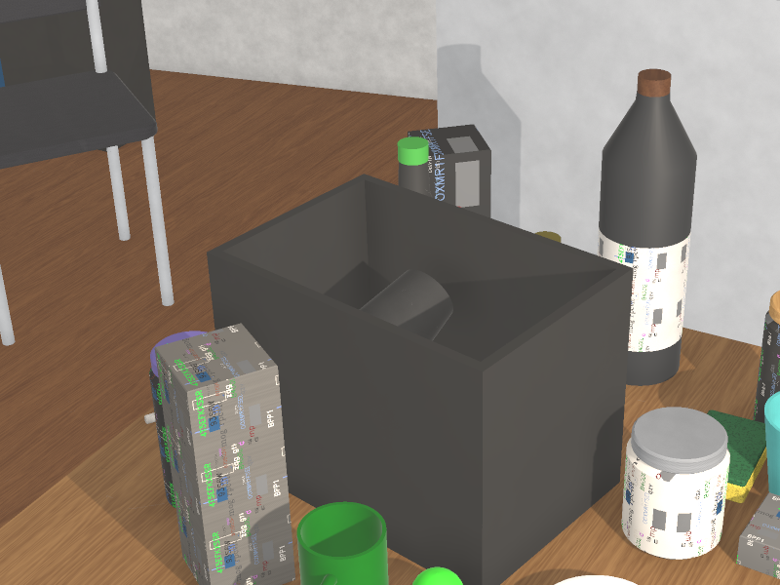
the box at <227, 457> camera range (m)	1.07
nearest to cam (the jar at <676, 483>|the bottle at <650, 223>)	jar
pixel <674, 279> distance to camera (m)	1.34
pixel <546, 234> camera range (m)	1.36
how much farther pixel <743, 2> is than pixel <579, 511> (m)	0.32
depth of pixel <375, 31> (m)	4.37
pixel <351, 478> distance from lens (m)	1.19
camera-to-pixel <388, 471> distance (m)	1.15
